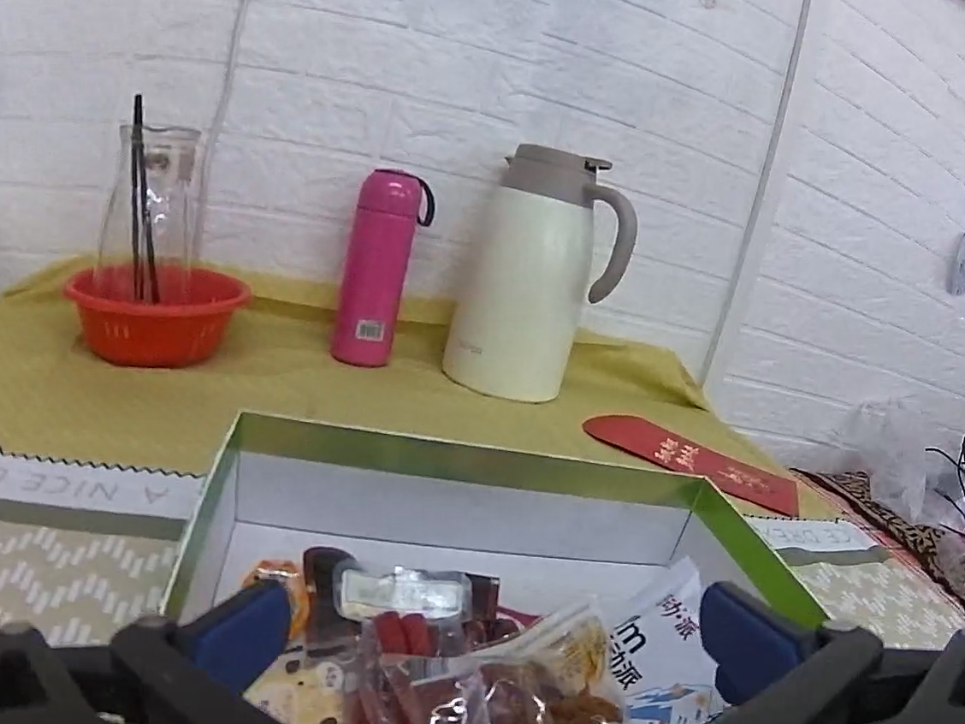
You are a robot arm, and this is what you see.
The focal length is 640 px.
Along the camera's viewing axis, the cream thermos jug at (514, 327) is 25.0 in out.
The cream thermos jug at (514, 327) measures 5.5 in across.
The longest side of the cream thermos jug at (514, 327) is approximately 10.2 in.
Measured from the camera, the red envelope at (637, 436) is 25.0 in away.
